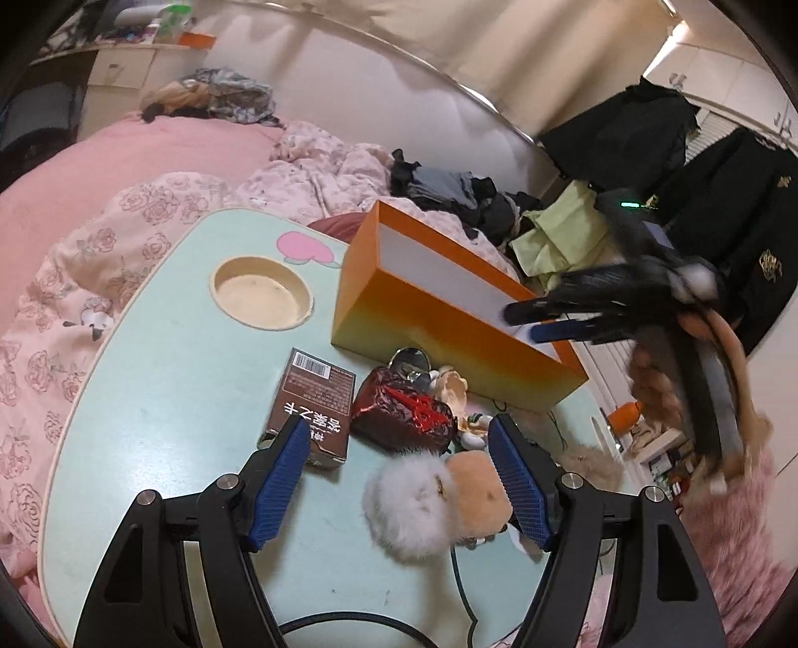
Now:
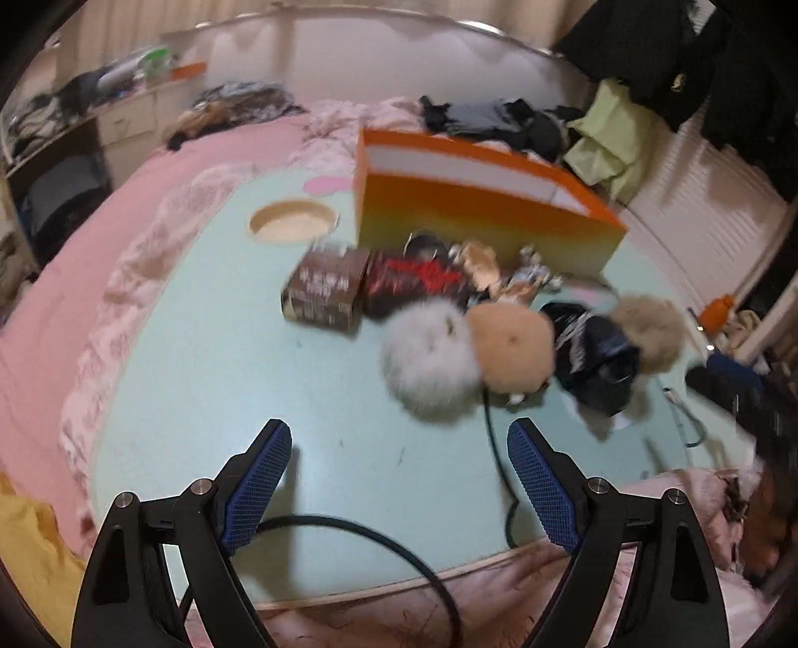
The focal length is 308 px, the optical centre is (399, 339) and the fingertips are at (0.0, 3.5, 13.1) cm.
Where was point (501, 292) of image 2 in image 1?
[469, 426]
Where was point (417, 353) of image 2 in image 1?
[410, 509]
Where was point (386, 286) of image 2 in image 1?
[377, 414]
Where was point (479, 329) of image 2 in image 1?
[464, 485]
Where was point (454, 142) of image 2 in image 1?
[449, 241]
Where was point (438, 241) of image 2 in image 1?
[423, 363]
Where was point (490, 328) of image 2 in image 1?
[472, 484]
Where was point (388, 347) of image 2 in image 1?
[378, 496]
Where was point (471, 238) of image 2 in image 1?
[452, 364]
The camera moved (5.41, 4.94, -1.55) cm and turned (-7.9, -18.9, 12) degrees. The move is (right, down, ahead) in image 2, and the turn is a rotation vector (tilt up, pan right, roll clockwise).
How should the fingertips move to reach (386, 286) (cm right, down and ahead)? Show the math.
Same point in image 1: (377, 414)
Lens distortion: small
With the camera's turn undone = (377, 414) rotated by (7.9, 18.9, -12) degrees = (491, 364)
Disparity in x = 491 - 386 = 105 px
Pixels from centre = 491 - 399 = 92 px
Depth = (focal length · move right - pixels from centre · move ahead) / disparity = (308 · 5.41 - 92 · (-1.55)) / 105 = (1666.28 - (-142.6)) / 105 = 1808.88 / 105 = 17.2 cm
Right of the camera = (x - centre x) · depth / focal length = (386 - 399) · 17.2 / 308 = -0.7 cm
Down from the camera = (y - centre y) · depth / focal length = (286 - 339) · 17.2 / 308 = -3.0 cm
Offset = (right, down, depth) - fingertips = (-0.7, -3.0, 17.2) - (0.0, 3.5, 13.1) = (-0.7, -6.5, 4.1) cm
Is that point where the fingertips would close? no
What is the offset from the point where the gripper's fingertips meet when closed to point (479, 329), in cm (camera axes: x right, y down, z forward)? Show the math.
Same point in image 1: (464, 485)
Lens distortion: noticeable, but triangulation still works here
With the camera's turn undone = (464, 485) rotated by (7.9, 18.9, -12) degrees = (604, 424)
Disparity in x = 604 - 479 = 125 px
Pixels from centre = 604 - 399 = 205 px
Depth = (focal length · move right - pixels from centre · move ahead) / disparity = (308 · 5.41 - 205 · (-1.55)) / 125 = (1666.28 - (-317.75)) / 125 = 1984.03 / 125 = 15.9 cm
Right of the camera = (x - centre x) · depth / focal length = (479 - 399) · 15.9 / 308 = 4.1 cm
Down from the camera = (y - centre y) · depth / focal length = (329 - 339) · 15.9 / 308 = -0.5 cm
Offset = (right, down, depth) - fingertips = (4.1, -0.5, 15.9) - (0.0, 3.5, 13.1) = (4.1, -4.0, 2.8) cm
Is that point where the fingertips would close? no
